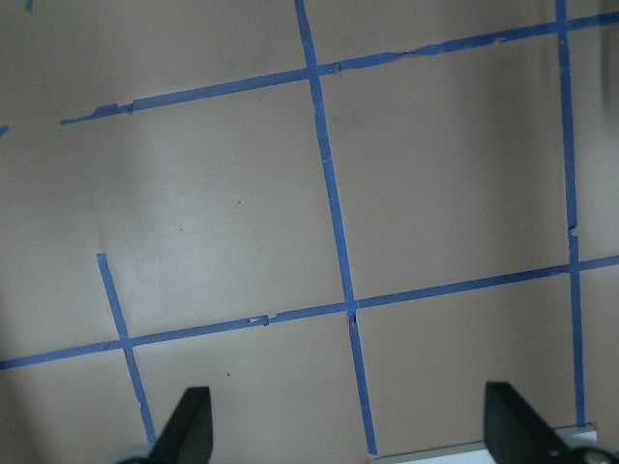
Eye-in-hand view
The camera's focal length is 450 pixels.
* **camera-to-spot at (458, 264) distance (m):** 0.472
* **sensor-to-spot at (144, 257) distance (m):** 0.465
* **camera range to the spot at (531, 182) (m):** 0.454
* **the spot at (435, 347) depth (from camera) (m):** 0.492
